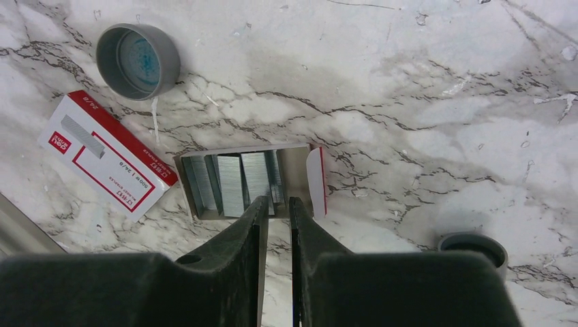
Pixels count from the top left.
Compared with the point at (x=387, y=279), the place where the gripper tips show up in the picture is higher.
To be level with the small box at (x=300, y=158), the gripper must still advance 1.8 centimeters.
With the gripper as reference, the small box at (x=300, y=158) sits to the right.
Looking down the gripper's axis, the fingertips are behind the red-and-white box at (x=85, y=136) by 3.0 centimeters.
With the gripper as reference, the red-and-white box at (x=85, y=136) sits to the left.
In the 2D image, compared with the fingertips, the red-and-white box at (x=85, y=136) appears higher.
